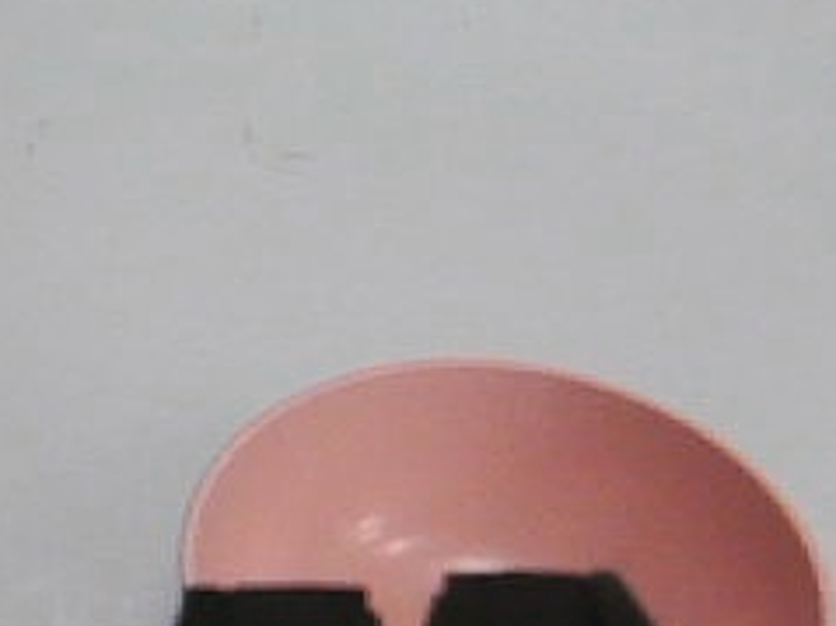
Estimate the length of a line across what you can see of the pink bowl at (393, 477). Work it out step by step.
Real size ≈ 13.1 cm
Opposite edges: (202, 490), (825, 585)
Size in the image = √((825 − 202)² + (585 − 490)²) = 630 px
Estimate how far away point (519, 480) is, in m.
0.411
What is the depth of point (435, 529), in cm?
41.1
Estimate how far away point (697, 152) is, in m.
0.623
